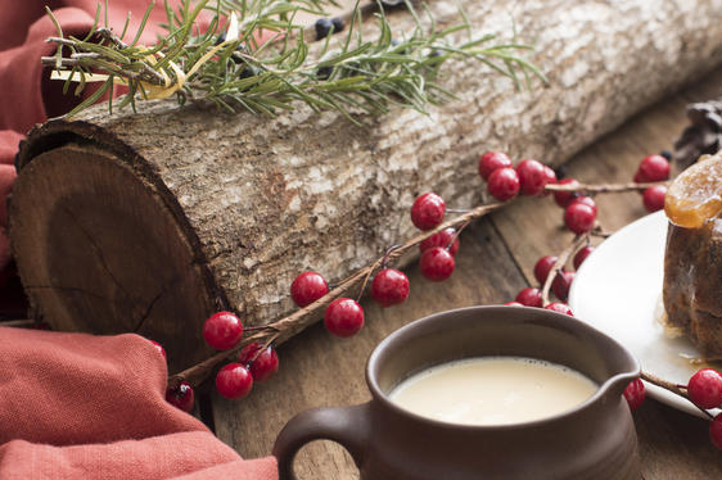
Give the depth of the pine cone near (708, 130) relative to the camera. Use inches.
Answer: 31.8 inches
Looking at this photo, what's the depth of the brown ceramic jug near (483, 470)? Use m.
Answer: 0.509 metres
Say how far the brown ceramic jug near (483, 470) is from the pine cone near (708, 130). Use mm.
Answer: 351 millimetres
